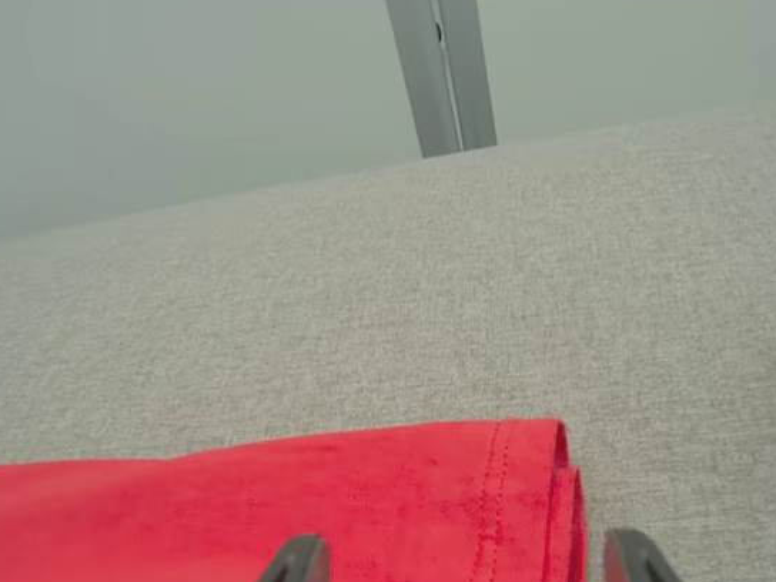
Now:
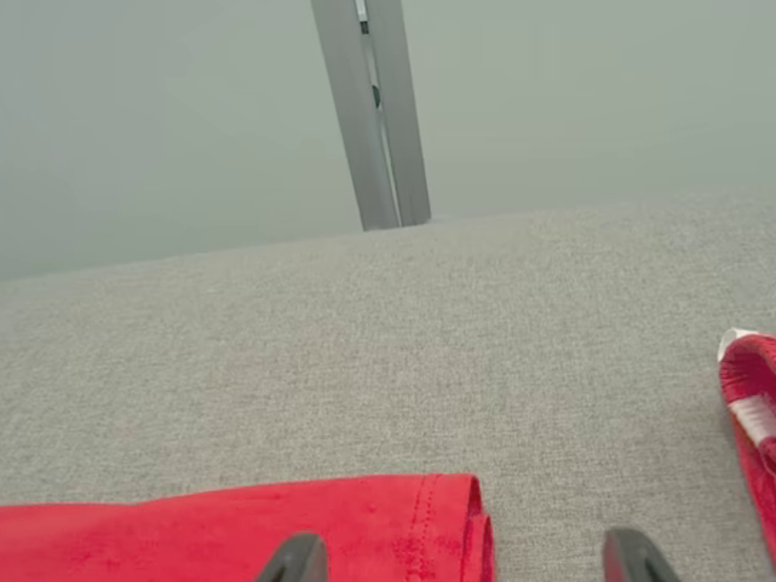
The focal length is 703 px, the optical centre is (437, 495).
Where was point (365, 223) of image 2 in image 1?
[425, 150]
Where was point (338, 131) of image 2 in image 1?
[396, 56]
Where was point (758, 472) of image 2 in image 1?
out of view
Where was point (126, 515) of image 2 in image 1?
[160, 472]
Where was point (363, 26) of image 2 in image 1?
out of view
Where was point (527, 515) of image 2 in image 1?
[623, 468]
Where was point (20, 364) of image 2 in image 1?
[59, 312]
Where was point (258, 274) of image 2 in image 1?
[309, 206]
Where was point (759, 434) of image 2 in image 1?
out of view
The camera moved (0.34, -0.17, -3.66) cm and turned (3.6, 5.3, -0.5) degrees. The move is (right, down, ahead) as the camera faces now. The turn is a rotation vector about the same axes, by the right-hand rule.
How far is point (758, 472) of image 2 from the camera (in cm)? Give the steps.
Same point in image 1: out of view, so can't triangulate
Depth ≈ 23.3 cm
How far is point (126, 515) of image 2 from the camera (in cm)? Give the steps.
Same point in image 1: (160, 472)
Lens distortion: small
With the camera's turn undone = (160, 472) rotated by (-3.6, -5.3, 0.5) degrees = (82, 513)
Shift in x = 82 - 126 = -44 px
Pixels from centre = 82 - 437 = -355 px
Depth = (focal length * move right - pixels from centre * move ahead) / shift = (703 * 0.34 - (-355) * (-3.66)) / (-44) = (239.02 - 1299.3) / (-44) = -1060.28 / (-44) = 24.1 cm
